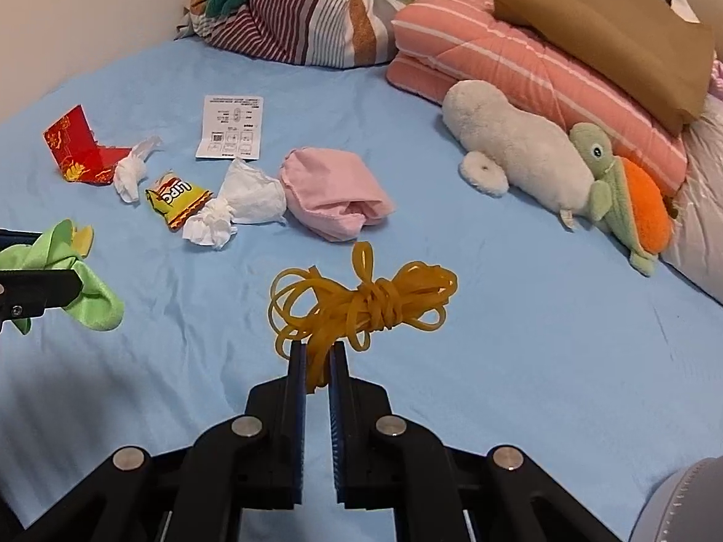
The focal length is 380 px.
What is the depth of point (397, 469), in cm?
6.6
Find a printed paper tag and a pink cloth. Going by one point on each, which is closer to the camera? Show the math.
Printed paper tag: at (231, 119), depth: about 52.5 cm
Pink cloth: at (334, 194), depth: about 37.5 cm
Compare the depths: 37.5 < 52.5
Closer to the camera: pink cloth
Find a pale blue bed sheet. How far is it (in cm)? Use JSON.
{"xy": [621, 378], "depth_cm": 31.2}
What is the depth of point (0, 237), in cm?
12.3
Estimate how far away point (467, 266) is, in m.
0.401
